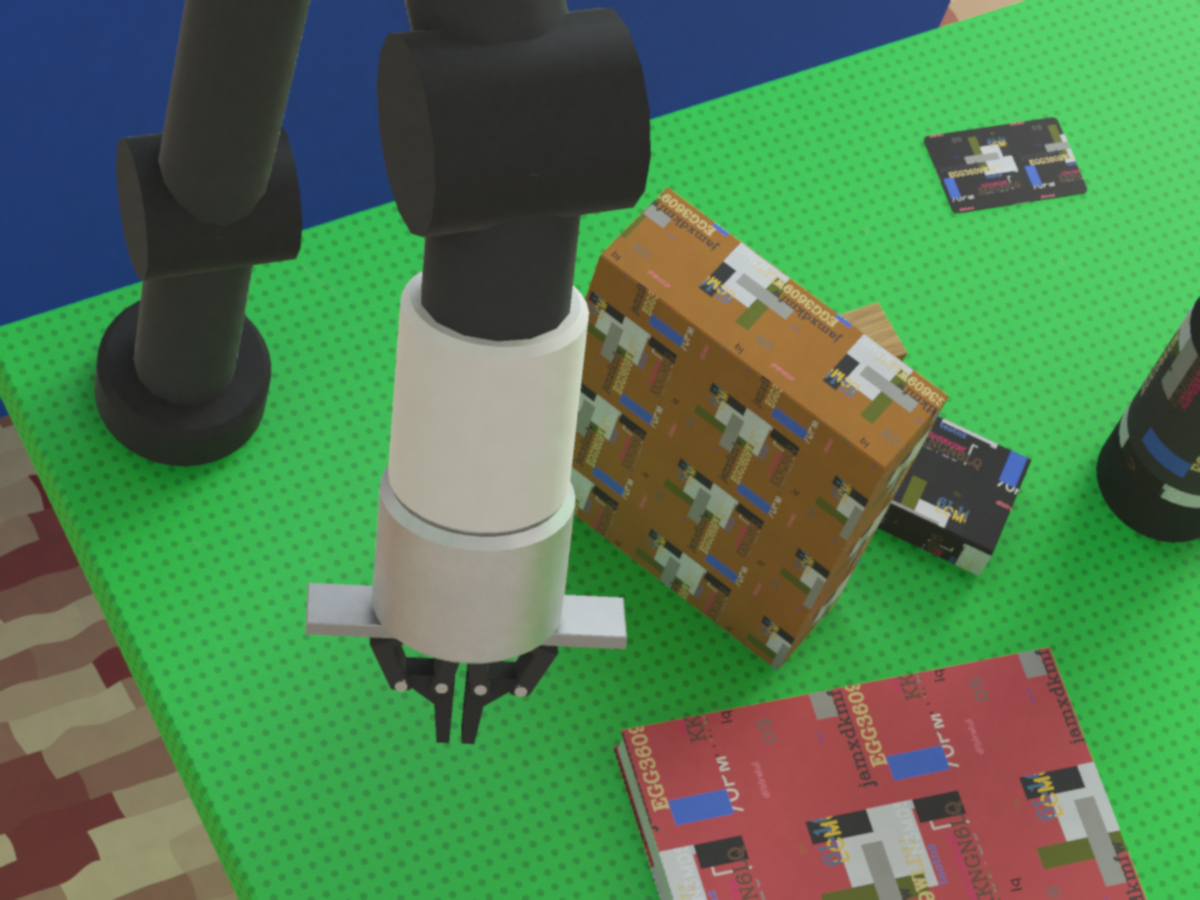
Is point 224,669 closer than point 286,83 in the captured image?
No

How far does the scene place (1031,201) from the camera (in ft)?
6.00

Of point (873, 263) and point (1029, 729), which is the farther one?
point (873, 263)

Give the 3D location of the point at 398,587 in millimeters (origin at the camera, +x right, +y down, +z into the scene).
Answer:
(-72, 49, 1140)

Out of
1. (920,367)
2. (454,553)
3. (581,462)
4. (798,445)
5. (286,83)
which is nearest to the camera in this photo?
(454,553)

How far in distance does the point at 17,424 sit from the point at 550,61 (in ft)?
2.30

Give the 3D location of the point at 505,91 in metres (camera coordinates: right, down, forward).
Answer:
(-0.030, -0.115, 1.025)

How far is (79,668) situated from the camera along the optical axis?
2.30m

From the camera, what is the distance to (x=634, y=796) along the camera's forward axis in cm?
159.5

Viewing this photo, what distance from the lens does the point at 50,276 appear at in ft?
7.37

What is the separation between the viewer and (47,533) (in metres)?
2.34

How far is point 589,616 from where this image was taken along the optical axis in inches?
46.45

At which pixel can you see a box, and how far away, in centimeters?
(956,496), 168.9 centimeters

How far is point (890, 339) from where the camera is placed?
5.679 feet

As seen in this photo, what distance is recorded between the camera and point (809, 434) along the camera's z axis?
1486mm

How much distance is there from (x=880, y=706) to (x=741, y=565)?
0.344ft

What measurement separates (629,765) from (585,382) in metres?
0.19

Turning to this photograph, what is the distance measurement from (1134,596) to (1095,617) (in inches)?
1.07
